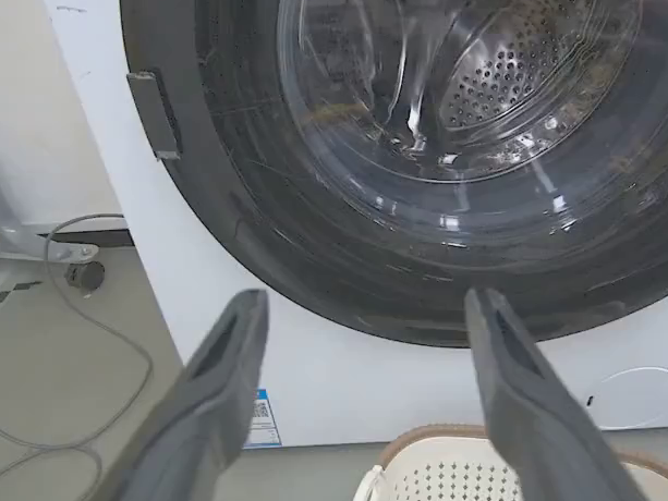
Of the spot at pixel (562, 25) and the spot at pixel (474, 161), the more remote from the camera is the spot at pixel (474, 161).
Comparing how far the spot at pixel (553, 460) and the spot at pixel (378, 19) are from the camera, the farther is the spot at pixel (378, 19).
In the comparison between the spot at pixel (94, 266) and the spot at pixel (111, 424), the closer to the camera is the spot at pixel (111, 424).
The estimated depth of the spot at pixel (353, 21) from the camera is 40.3 cm.
Between the spot at pixel (553, 460) and the spot at pixel (474, 161), the distance is 43.1 cm.
Straight-line distance, the spot at pixel (111, 424) to the spot at pixel (353, 21): 65.1 cm.
Between the spot at pixel (94, 266) and the spot at pixel (378, 19), the distance is 84.0 cm.
